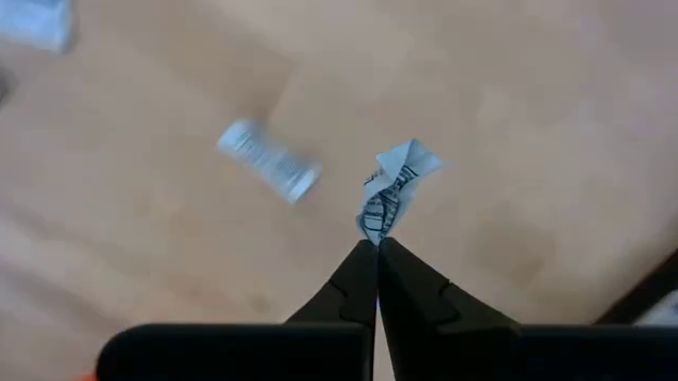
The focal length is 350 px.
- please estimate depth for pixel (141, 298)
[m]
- Close to 0.257 m.
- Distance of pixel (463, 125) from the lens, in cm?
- Somewhere near 21.5 cm.
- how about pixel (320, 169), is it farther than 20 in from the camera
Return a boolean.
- False
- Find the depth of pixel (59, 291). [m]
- 0.255 m, roughly.
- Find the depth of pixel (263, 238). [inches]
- I'd say 9.5 in.
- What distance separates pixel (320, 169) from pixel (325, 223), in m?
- Just about 0.038 m.
